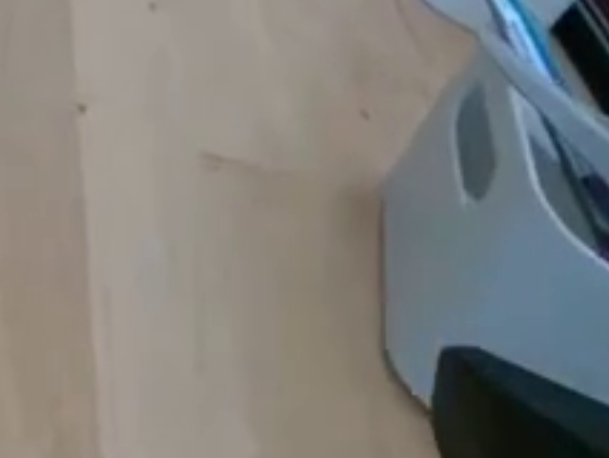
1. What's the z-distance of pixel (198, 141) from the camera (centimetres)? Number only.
33.9
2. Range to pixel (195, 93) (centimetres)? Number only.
35.9
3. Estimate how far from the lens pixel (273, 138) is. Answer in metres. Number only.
0.364
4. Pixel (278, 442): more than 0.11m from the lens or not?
yes
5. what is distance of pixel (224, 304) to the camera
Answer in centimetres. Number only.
29.2
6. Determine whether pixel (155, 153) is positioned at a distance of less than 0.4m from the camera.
yes
